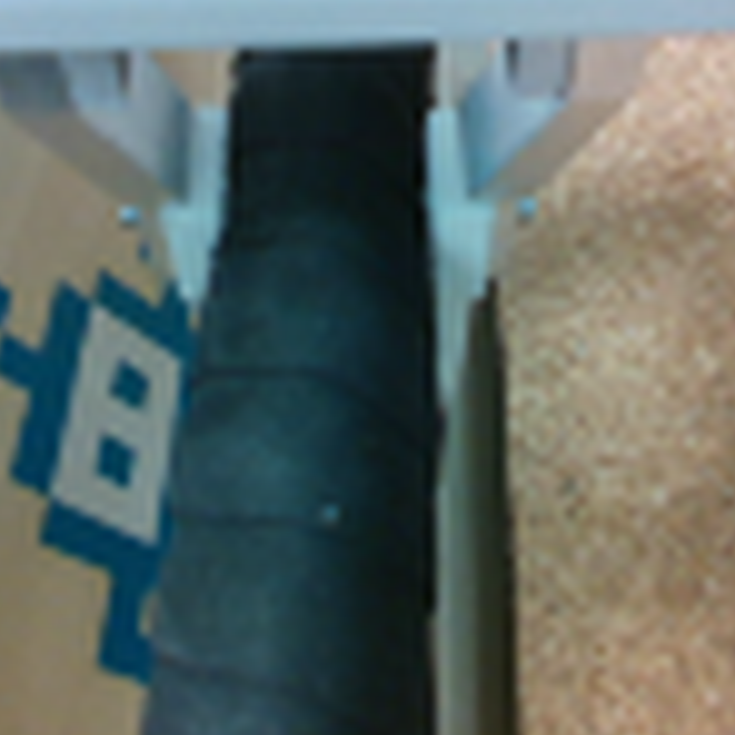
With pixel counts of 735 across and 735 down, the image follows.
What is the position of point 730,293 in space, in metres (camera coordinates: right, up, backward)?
(0.088, 0.018, -0.256)

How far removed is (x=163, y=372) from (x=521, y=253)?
0.128 metres

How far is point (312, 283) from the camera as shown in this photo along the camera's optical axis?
12.6cm

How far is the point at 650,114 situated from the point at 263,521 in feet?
0.711

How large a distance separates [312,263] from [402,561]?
0.038 metres

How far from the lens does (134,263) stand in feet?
0.659

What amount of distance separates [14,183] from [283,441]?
94 millimetres

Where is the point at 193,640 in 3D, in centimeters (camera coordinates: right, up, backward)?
(-1.8, -2.8, -10.8)

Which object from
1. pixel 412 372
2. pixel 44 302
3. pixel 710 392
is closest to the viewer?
pixel 412 372

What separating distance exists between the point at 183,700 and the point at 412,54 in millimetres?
103

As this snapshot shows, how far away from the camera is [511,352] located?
28.0 centimetres

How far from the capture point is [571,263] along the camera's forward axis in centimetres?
28.3

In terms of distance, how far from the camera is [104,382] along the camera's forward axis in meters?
0.189

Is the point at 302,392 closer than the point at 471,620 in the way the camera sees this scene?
Yes

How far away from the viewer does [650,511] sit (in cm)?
24.3

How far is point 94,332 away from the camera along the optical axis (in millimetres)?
190

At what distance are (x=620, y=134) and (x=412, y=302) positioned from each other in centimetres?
18.2

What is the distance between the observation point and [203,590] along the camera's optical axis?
11.0cm

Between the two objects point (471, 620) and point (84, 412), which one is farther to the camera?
point (471, 620)

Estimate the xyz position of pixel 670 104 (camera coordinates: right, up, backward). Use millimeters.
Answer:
(83, 72, -288)

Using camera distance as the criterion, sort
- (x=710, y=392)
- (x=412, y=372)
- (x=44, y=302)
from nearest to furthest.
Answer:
(x=412, y=372) → (x=44, y=302) → (x=710, y=392)

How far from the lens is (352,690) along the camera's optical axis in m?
0.105
